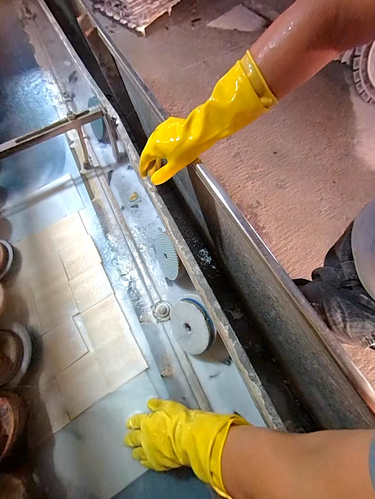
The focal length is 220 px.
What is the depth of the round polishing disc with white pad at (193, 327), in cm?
48.2
